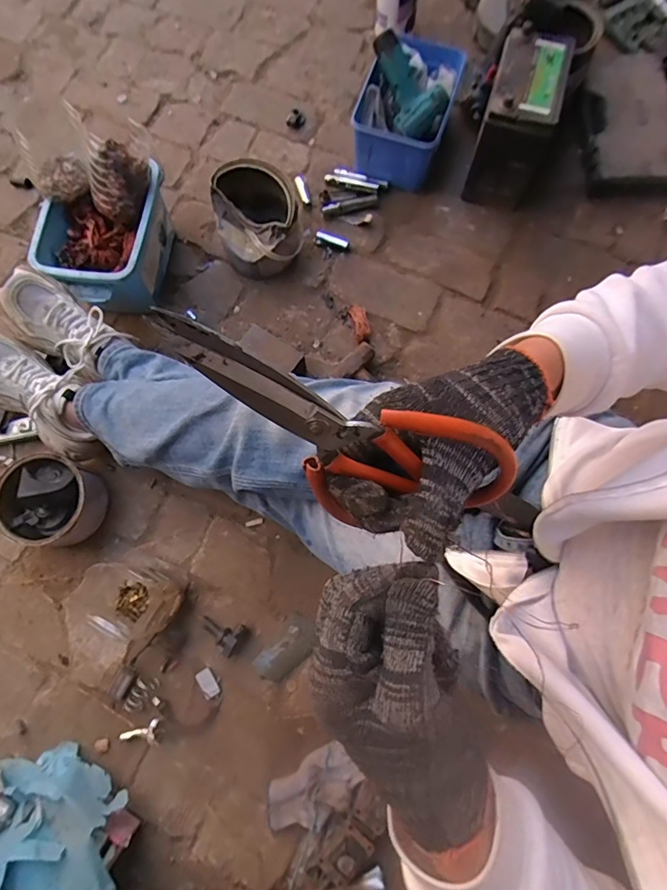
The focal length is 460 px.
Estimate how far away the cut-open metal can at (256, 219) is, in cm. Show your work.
Opposite edges: (256, 159), (256, 280)
Actual size across the view ≈ 22.7 cm
Size in the image = 280 - 159 = 121 px
Distance = focal length × actual size / size in the image = 460 × 22.7 / 121 = 86.3 cm
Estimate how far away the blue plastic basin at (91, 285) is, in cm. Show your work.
Opposite edges: (150, 159), (149, 308)
Actual size across the view ≈ 27.3 cm
Size in the image = √((150 - 149)² + (308 - 159)²) = 149 px
Distance = focal length × actual size / size in the image = 460 × 27.3 / 149 = 84.3 cm
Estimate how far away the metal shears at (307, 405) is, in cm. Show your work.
Opposite edges: (146, 321), (515, 459)
Actual size across the view ≈ 19.2 cm
Size in the image = √((515 - 146)² + (459 - 321)²) = 394 px
Distance = focal length × actual size / size in the image = 460 × 19.2 / 394 = 22.4 cm
